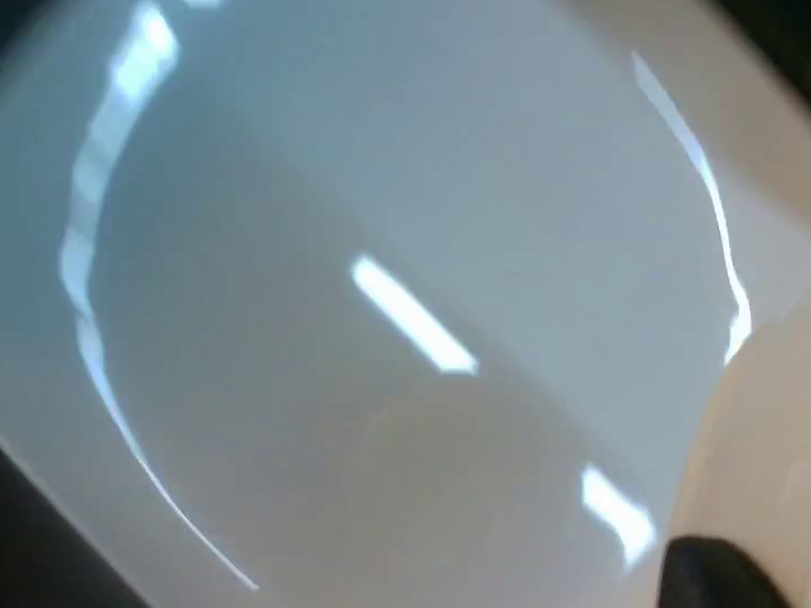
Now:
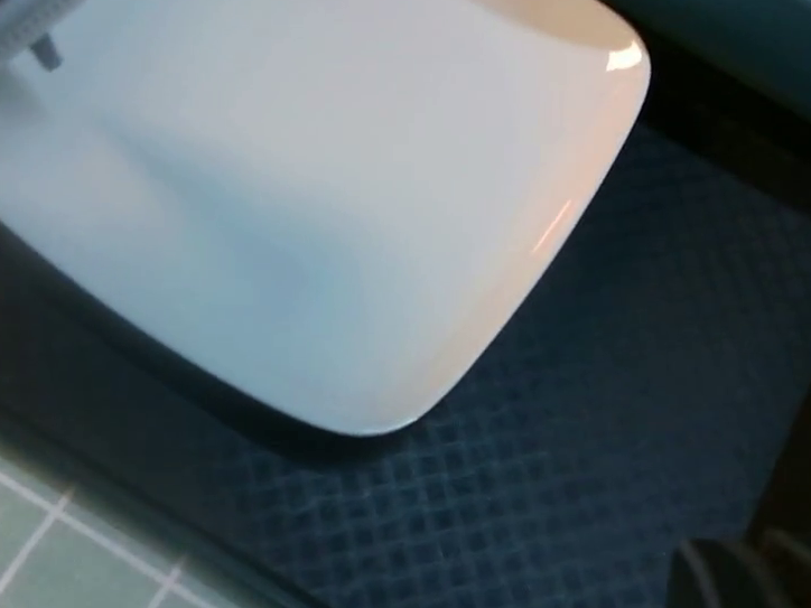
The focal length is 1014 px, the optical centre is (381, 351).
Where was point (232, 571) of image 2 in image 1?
out of view
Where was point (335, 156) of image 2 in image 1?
[429, 269]
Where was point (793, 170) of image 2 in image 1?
out of view
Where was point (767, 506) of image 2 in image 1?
out of view
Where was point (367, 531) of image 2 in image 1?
out of view
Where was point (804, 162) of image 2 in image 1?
out of view
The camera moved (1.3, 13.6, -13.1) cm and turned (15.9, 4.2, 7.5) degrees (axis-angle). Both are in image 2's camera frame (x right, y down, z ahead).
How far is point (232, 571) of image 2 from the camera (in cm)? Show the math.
Match in image 1: out of view, so can't triangulate
Depth by eye ~ 35.4 cm
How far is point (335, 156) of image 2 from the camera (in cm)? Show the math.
Match in image 1: (429, 269)
Lens distortion: small
Without the rotation = (429, 269) rotated by (-15.9, -4.2, -7.5) degrees = (362, 552)
Shift in y = 552 - 156 = 396 px
Pixels from centre = 552 - 351 = 201 px
Depth = (focal length * move down - pixels from centre * move ahead) / shift = (1014 * 13.6 - 201 * (-13.1)) / 396 = (13790.4 - (-2633.1)) / 396 = 16423.5 / 396 = 41.5 cm
